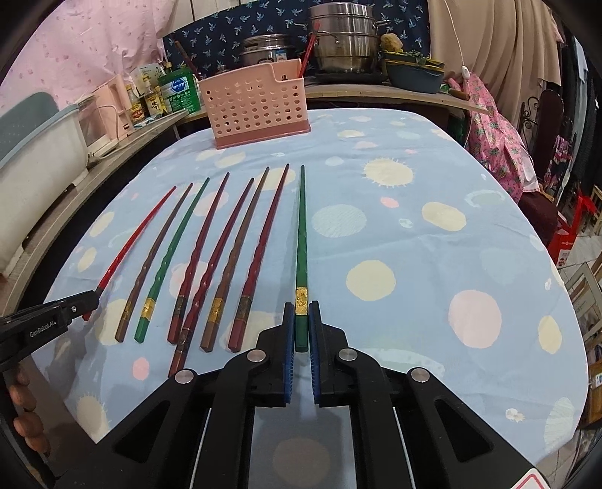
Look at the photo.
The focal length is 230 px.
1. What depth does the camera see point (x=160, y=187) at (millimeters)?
330 millimeters
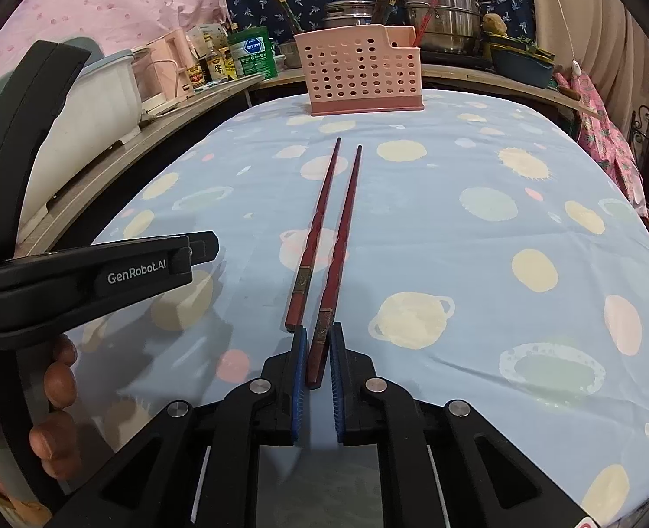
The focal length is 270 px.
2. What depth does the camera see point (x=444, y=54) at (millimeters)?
610 millimeters
